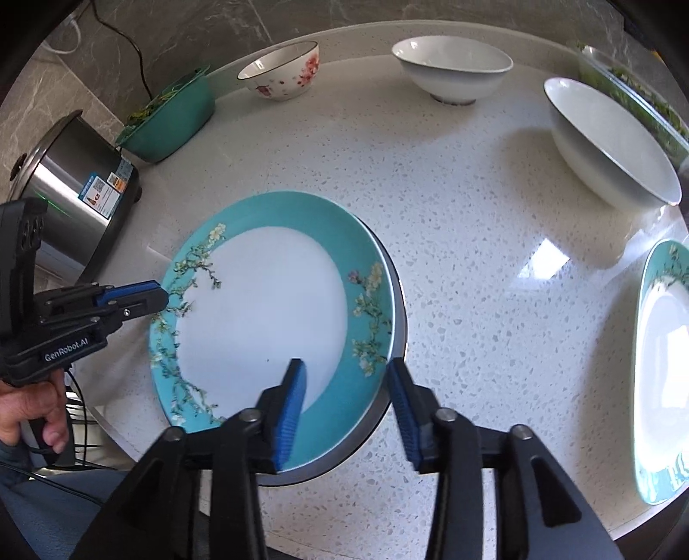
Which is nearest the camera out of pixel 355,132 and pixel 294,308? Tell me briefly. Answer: Pixel 294,308.
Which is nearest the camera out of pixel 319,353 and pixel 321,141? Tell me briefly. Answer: Pixel 319,353.
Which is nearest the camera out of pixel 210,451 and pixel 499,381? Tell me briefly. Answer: Pixel 210,451.
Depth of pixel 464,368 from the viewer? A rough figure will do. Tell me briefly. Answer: Roughly 14 cm.
